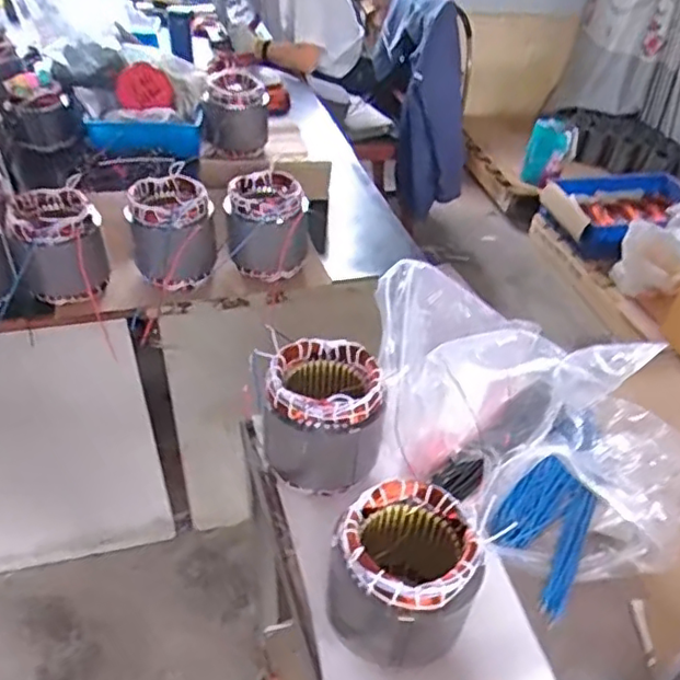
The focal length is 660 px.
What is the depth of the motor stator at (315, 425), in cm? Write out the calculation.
Endpoints: (322, 338), (322, 494)
Physical size ≈ 20.4 cm
Apparent size = 494 - 338 = 156 px
Distance from the camera = focal length × physical size / apparent size = 660 × 20.4 / 156 = 86.3 cm
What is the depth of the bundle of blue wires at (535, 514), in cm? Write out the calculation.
Endpoints: (552, 454), (552, 620)
Physical size ≈ 21.7 cm
Apparent size = 620 - 454 = 166 px
Distance from the camera = focal length × physical size / apparent size = 660 × 21.7 / 166 = 86.3 cm
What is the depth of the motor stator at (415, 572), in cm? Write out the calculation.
Endpoints: (406, 478), (406, 666)
Physical size ≈ 19.8 cm
Apparent size = 666 - 478 = 188 px
Distance from the camera = focal length × physical size / apparent size = 660 × 19.8 / 188 = 69.5 cm
